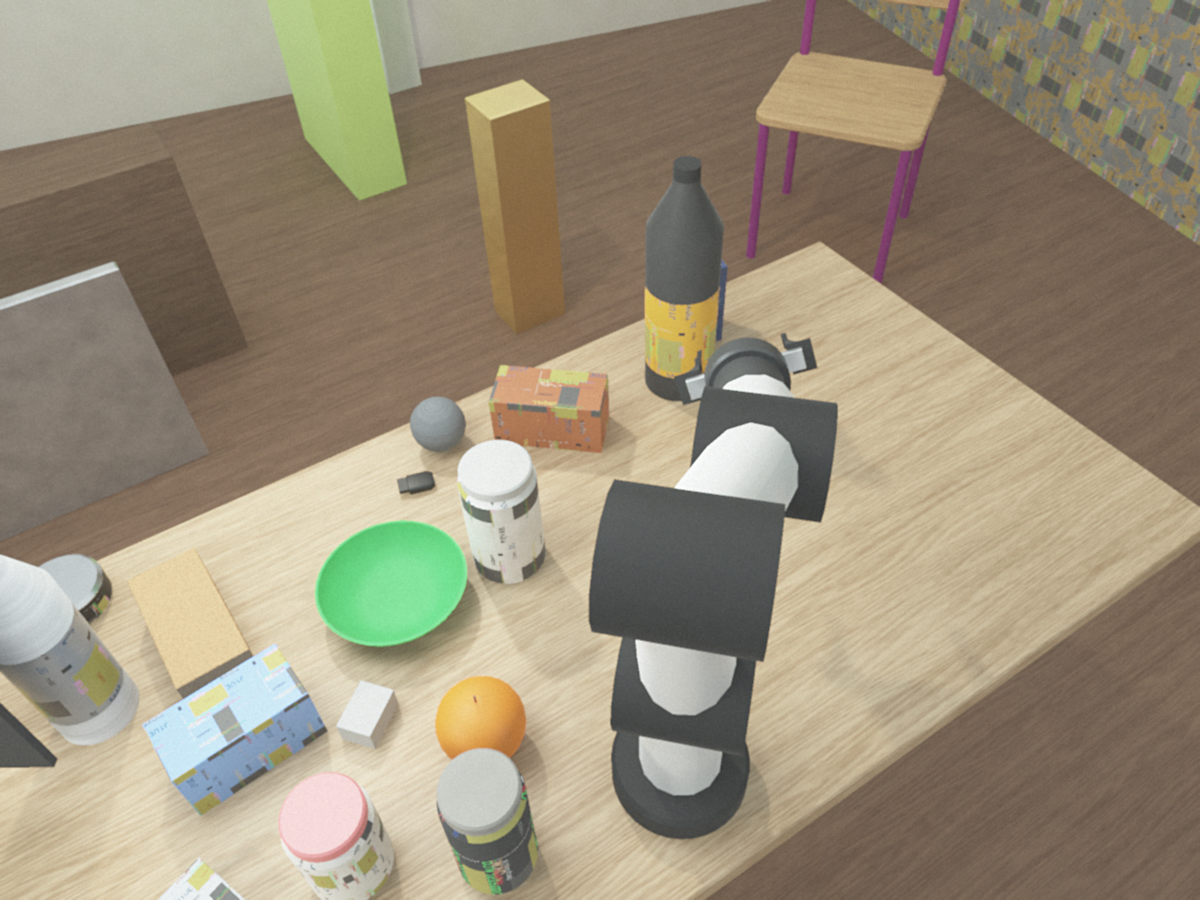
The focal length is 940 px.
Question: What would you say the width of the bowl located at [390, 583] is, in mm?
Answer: 157mm

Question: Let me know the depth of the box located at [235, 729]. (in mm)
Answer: 827mm

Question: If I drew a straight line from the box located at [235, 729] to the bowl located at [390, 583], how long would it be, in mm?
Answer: 234mm

